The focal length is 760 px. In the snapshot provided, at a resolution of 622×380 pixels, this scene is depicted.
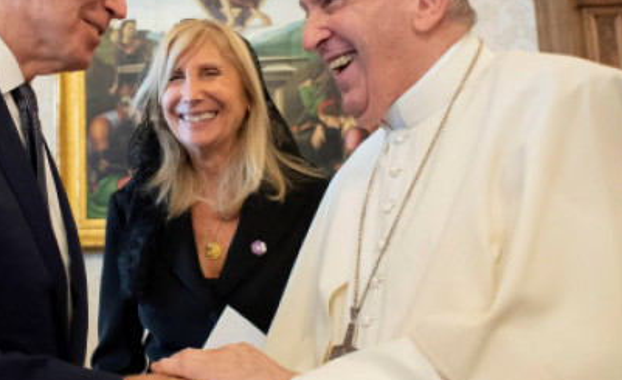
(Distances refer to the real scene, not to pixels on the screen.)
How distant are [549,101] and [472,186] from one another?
0.19 m

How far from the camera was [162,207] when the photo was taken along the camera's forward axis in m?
2.25

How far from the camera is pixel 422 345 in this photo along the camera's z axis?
1158 millimetres

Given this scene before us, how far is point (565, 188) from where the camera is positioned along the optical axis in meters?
1.24

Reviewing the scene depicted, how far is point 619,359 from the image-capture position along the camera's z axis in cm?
111

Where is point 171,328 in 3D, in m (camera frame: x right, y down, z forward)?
(-0.39, 0.38, 2.08)

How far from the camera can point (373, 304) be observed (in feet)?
5.19

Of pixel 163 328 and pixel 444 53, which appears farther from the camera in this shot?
pixel 163 328

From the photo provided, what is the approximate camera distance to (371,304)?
5.21 feet

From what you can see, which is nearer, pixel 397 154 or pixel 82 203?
pixel 397 154

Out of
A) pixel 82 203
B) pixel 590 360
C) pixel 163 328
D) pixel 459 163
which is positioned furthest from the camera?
pixel 82 203

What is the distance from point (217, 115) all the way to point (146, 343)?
718 millimetres

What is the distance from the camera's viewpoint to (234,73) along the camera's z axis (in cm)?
236

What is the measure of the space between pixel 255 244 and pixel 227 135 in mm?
392

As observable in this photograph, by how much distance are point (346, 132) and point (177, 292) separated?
89.7 inches

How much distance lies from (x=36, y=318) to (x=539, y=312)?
786 mm

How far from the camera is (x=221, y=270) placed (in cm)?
210

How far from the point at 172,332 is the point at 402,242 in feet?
2.82

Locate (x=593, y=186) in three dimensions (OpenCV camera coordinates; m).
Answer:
(0.43, -0.01, 1.23)

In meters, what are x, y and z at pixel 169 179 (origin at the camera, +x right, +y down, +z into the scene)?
(-0.44, -0.03, 2.33)

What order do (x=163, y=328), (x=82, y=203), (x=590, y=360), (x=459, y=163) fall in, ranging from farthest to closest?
(x=82, y=203) → (x=163, y=328) → (x=459, y=163) → (x=590, y=360)

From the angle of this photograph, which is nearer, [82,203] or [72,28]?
[72,28]

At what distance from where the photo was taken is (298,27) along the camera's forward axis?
4307 mm
